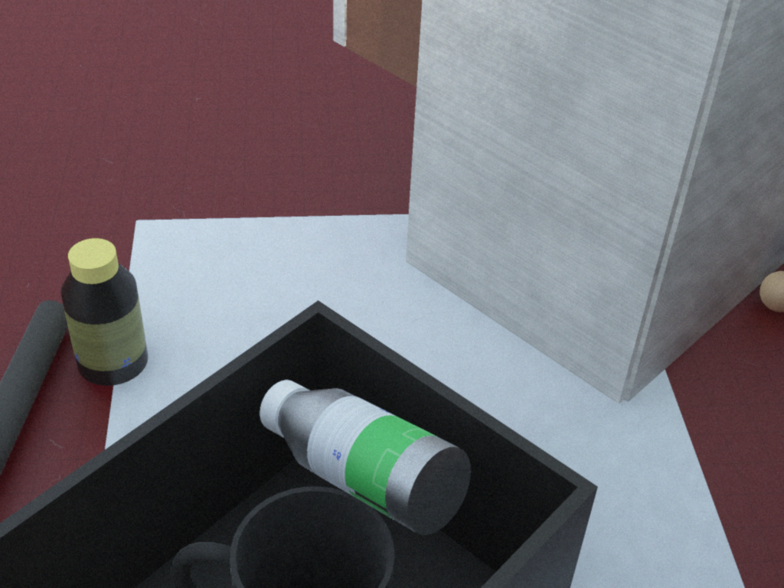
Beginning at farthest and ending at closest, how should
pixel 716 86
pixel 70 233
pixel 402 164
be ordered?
pixel 402 164 → pixel 70 233 → pixel 716 86

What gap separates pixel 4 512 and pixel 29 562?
0.141 m

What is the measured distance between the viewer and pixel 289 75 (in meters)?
1.058

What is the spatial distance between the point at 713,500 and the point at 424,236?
283 mm

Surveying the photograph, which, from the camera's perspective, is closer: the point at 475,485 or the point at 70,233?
the point at 475,485

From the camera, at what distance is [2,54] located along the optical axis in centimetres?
106.5

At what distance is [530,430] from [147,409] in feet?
0.853

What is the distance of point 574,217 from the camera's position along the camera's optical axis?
0.704 meters

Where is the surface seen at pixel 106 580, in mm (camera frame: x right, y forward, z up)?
(-159, 609, -160)

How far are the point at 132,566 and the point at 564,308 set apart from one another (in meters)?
0.331

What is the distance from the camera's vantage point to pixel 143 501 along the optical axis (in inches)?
23.59

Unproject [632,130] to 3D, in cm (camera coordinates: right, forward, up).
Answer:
(14.0, 63.5, 9.5)

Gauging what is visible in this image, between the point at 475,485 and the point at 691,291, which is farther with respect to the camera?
the point at 691,291

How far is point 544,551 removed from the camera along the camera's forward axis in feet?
1.768

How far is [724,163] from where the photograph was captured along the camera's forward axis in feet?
2.160

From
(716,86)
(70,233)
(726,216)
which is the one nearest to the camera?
(716,86)

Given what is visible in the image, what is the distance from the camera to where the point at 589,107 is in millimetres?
651

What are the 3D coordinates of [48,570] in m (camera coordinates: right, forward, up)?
(-0.177, 0.563, -0.143)

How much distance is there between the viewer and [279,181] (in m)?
0.933

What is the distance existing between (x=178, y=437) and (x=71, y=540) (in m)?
0.076

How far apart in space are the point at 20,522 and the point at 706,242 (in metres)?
0.449

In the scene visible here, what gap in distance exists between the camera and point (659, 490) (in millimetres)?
707
